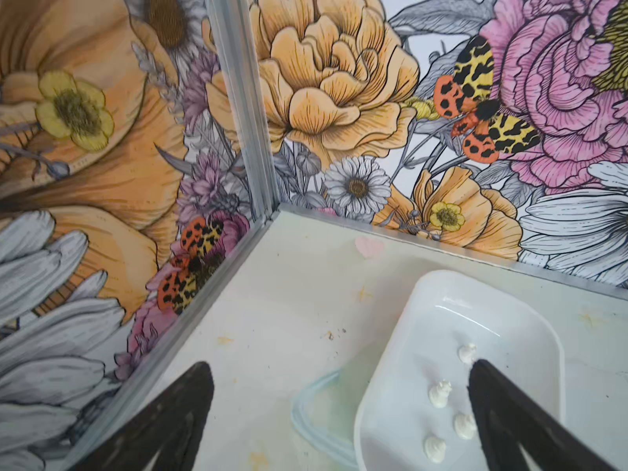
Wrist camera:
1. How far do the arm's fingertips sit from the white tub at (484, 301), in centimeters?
33.5 centimetres
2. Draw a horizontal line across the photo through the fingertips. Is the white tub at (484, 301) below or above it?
above
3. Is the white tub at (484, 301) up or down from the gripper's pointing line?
down
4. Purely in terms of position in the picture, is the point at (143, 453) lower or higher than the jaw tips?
lower
